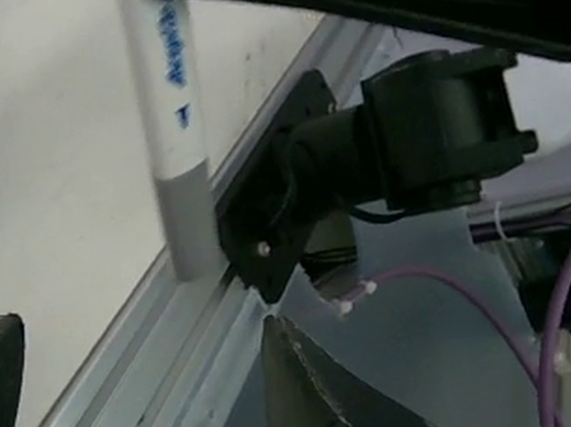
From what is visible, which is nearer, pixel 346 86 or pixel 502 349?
pixel 346 86

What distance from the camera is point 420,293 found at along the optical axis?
25.28 inches

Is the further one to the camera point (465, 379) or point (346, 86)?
point (465, 379)

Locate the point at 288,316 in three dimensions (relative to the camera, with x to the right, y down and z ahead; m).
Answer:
(0.001, 0.065, 0.464)

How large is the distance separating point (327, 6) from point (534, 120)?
0.995 feet

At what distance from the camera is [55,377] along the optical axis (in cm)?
30.7

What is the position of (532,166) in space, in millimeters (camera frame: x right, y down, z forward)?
(244, -47, 761)

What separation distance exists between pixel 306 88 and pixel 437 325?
9.90 inches

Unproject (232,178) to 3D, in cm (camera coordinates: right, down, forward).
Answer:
(-3.3, -2.2, 44.7)

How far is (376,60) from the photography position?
2.238ft

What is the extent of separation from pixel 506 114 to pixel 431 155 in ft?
0.145

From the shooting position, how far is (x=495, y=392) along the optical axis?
742 mm

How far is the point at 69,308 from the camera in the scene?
1.055 ft

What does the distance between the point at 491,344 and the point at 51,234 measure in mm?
553

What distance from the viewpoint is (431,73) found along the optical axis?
41.0cm

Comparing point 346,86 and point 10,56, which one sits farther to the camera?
point 346,86

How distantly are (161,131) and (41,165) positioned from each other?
20.8 centimetres

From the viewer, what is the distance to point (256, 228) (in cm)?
43.7

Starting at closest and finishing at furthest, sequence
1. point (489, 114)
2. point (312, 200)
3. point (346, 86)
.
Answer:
1. point (489, 114)
2. point (312, 200)
3. point (346, 86)

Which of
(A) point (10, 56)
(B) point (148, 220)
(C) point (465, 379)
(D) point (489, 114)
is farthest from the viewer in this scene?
(C) point (465, 379)

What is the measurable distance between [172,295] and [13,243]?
0.101m

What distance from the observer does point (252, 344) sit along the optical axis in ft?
1.397

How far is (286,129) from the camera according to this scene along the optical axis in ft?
1.618
